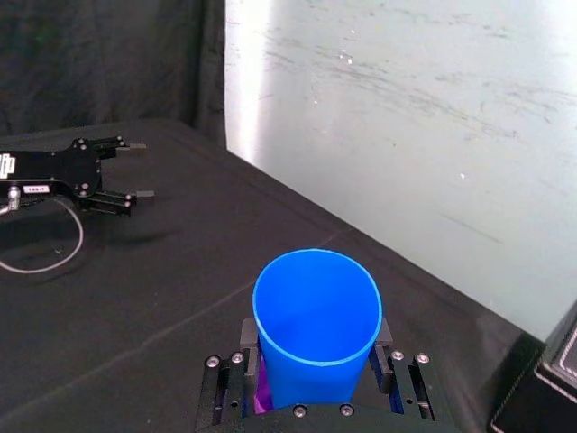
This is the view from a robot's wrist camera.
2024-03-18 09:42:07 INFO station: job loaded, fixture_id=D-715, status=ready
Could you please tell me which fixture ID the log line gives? The fixture ID in the log line is D-715.
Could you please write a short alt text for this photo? A robot gripper holds a blue cup above a black cloth, with another robot arm at the left.
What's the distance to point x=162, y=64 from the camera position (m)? around 0.809 meters
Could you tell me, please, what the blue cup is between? The gripper's two fingers
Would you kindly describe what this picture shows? The picture shows a workspace covered in black cloth, where a gripper in the foreground holds a blue cup, with a second black robot arm on the left, a scuffed pale panel behind and part of a black box with light stitching at the right edge.
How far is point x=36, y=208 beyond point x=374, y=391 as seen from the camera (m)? around 0.166 meters
